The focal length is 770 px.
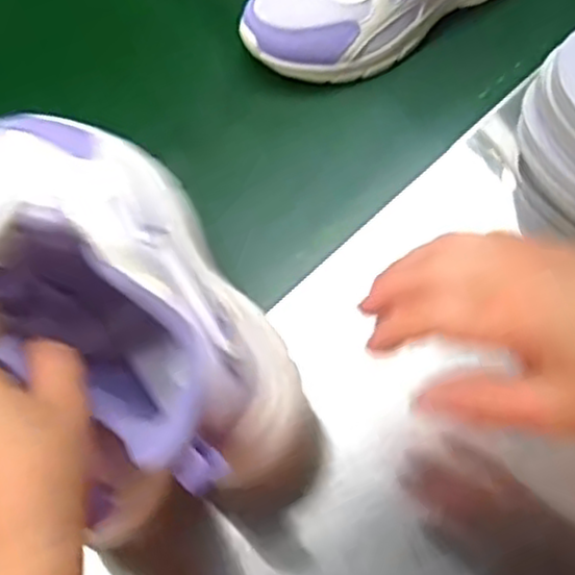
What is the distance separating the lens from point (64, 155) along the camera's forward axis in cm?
41.0

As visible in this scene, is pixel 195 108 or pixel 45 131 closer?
pixel 45 131

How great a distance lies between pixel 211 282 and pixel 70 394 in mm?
97

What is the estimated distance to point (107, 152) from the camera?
427 mm

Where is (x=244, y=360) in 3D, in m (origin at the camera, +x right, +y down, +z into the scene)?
(-0.020, 0.034, 0.370)

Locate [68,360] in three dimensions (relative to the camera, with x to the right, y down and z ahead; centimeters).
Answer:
(-9.6, 3.1, 34.3)

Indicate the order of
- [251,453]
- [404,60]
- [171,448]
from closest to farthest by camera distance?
[171,448] < [251,453] < [404,60]

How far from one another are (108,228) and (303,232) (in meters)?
0.179

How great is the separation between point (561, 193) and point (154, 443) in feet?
0.981

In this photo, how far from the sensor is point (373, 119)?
0.561m

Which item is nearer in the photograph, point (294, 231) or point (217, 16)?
point (294, 231)

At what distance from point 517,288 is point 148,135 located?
35.0 cm

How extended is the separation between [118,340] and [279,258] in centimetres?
13.7

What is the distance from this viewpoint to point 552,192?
47.8 centimetres

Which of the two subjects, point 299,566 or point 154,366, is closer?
point 154,366

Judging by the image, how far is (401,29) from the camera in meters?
0.539

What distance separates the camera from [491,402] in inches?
10.70

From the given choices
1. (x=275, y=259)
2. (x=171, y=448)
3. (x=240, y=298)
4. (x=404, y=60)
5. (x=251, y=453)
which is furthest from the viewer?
(x=404, y=60)

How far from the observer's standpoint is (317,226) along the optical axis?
0.524 metres

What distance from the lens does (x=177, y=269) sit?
37.9 centimetres

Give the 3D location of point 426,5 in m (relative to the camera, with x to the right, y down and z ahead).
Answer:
(0.100, -0.203, 0.534)

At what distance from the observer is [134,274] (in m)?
0.342
